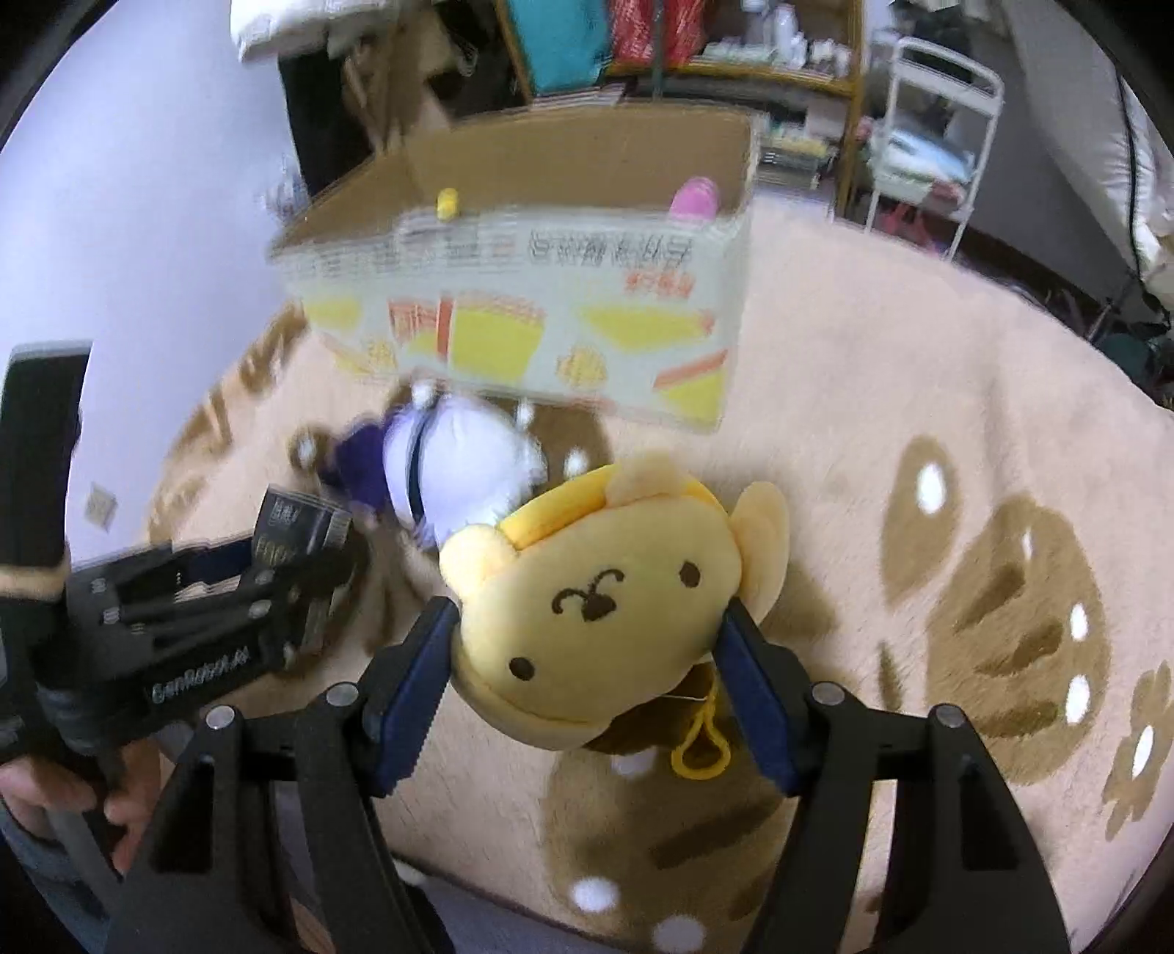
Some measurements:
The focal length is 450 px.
the on-screen vertical direction for getting the yellow dog plush to the box near column 564, row 286 is up
the depth move for the box near column 564, row 286 to reach the yellow dog plush, relative to the camera, is closer
